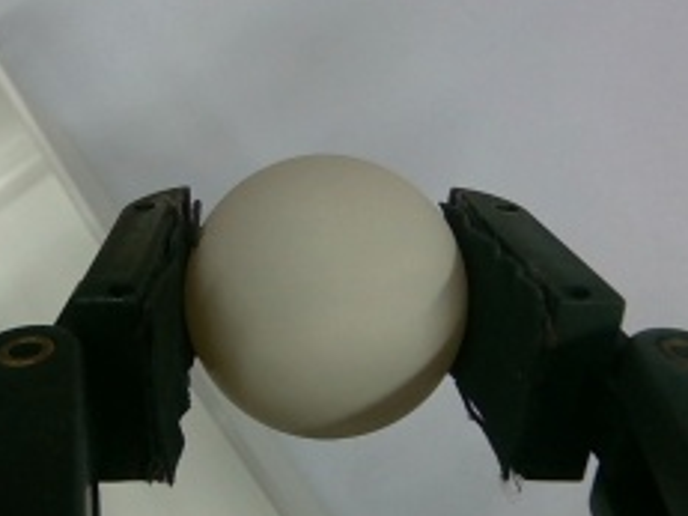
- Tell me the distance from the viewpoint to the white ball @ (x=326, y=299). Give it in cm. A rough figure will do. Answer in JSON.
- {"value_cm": 9}
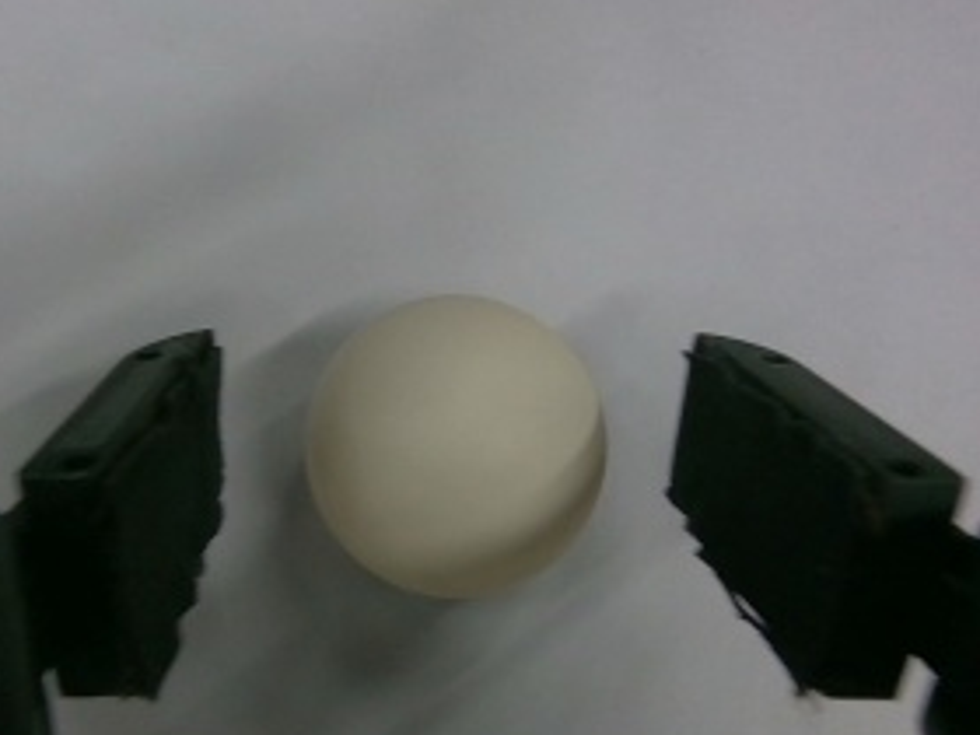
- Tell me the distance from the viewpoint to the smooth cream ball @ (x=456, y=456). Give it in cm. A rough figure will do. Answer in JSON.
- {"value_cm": 9}
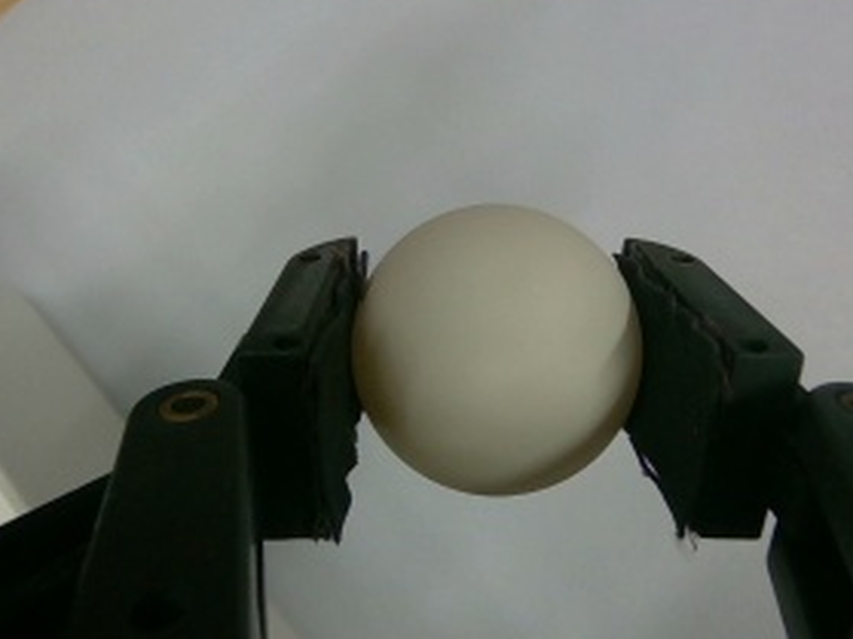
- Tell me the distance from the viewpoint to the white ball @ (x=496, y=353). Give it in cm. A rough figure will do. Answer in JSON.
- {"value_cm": 9}
